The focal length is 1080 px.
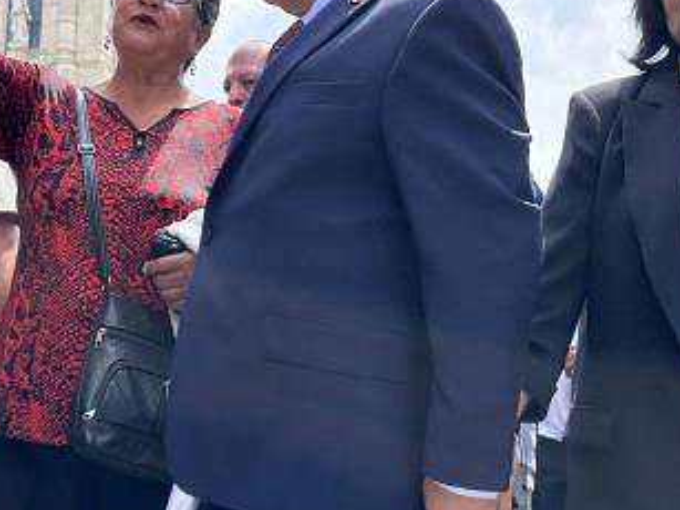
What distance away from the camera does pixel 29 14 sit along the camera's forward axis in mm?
42902

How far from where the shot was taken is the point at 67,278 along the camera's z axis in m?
2.64

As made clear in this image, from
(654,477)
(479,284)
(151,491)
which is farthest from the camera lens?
(151,491)

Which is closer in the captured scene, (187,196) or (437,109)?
(437,109)

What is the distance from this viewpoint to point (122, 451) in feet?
7.95

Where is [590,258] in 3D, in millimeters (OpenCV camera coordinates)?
(551, 6, 2396)

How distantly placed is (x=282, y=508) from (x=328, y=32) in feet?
2.83

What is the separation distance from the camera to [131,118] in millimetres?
2815

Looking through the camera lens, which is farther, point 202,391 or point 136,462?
point 136,462

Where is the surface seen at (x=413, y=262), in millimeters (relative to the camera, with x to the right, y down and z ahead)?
(129, 13, 1914)

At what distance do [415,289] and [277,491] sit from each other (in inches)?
16.5

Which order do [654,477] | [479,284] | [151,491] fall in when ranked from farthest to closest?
[151,491], [654,477], [479,284]

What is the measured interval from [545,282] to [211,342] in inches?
31.6

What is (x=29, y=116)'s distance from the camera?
267 centimetres

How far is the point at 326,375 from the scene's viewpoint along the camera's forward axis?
1820mm

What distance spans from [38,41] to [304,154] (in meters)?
42.8

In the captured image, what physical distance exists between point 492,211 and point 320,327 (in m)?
0.35

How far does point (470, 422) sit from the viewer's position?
5.79ft

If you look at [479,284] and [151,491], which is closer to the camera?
[479,284]

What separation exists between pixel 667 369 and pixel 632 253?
25 cm

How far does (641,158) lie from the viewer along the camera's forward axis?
2.33m

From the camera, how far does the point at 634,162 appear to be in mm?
2334

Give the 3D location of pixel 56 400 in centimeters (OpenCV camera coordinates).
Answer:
(-67, 34, 255)
